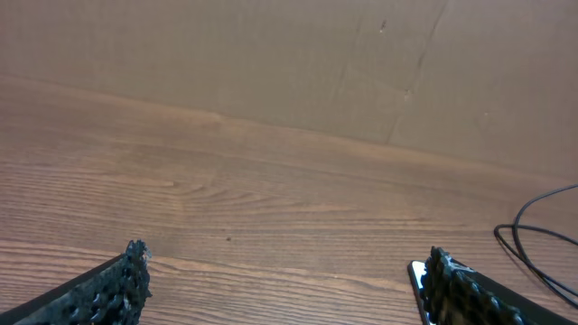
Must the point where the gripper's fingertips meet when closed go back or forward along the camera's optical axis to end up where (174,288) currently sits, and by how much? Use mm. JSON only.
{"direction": "forward", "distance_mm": 165}

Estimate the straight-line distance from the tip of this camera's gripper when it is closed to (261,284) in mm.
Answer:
208

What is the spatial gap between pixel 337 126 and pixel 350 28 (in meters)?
0.20

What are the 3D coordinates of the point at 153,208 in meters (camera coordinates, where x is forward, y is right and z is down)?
(0.339, -0.157, 0.052)

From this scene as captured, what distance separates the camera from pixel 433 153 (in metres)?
0.68

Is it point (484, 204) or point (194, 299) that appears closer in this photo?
point (194, 299)

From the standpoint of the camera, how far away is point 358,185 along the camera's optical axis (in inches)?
19.07

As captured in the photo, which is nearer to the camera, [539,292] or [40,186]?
[40,186]

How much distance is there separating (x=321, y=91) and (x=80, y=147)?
42.9cm

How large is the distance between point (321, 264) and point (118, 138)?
1.169 feet

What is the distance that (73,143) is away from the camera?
411 millimetres

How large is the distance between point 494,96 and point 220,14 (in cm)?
59.2

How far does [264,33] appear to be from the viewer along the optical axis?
1.788 ft

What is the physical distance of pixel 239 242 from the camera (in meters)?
0.32

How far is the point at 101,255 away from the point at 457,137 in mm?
713

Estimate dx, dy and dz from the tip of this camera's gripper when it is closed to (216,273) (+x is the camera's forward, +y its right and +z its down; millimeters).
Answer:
(188, -70, 73)

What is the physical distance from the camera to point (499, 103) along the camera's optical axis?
0.64 meters

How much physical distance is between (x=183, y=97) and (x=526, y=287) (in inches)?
24.79

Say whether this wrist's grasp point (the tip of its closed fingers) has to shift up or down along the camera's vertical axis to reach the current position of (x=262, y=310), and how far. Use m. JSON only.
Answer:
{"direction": "down", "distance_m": 0.098}

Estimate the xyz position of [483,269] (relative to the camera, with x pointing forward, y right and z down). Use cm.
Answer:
(37.3, 24.9, 13.7)

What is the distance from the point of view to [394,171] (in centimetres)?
55.7

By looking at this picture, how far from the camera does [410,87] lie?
61.3 centimetres

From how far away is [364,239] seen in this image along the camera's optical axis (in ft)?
1.22

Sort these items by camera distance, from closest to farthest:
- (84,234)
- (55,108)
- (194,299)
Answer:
(194,299) < (84,234) < (55,108)

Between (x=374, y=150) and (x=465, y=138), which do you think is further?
(x=465, y=138)

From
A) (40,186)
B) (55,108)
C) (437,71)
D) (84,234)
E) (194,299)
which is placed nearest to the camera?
(194,299)

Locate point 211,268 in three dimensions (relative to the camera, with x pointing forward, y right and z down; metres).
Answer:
(0.286, -0.076, 0.103)
